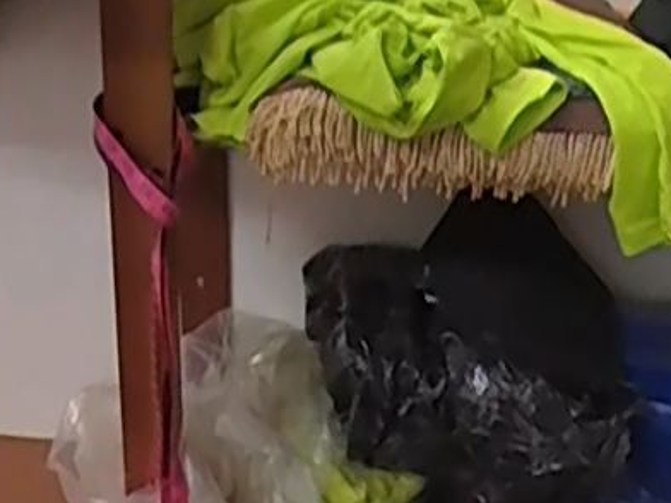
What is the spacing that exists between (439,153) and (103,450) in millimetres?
452

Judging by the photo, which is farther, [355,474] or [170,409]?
[355,474]

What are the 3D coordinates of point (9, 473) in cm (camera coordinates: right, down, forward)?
(-40.8, 27.8, 128.3)

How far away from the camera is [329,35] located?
89.6cm

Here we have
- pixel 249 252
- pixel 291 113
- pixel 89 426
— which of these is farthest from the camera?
pixel 249 252

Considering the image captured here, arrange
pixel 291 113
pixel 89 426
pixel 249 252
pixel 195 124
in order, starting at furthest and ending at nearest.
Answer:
pixel 249 252 → pixel 89 426 → pixel 195 124 → pixel 291 113

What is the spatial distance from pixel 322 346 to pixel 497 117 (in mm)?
412

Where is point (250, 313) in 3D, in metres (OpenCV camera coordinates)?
(-0.105, 0.077, 1.285)

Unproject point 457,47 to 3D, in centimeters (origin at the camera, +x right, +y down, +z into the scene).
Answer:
(9.5, -16.0, 81.8)

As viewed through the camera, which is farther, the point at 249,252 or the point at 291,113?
the point at 249,252

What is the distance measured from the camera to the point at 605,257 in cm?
115.1

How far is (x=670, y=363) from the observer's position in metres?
1.101

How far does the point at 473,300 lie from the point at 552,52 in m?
0.260

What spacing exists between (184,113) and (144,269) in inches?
5.78

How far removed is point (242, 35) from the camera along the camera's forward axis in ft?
3.015

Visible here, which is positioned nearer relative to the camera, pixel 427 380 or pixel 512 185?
pixel 512 185

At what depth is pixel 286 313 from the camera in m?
1.304

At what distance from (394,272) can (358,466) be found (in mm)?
205

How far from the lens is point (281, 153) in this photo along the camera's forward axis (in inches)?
33.83

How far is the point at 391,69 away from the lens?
82.1 centimetres

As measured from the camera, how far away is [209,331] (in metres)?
1.262

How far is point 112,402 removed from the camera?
0.993 m

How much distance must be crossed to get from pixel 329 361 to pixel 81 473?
0.290 meters
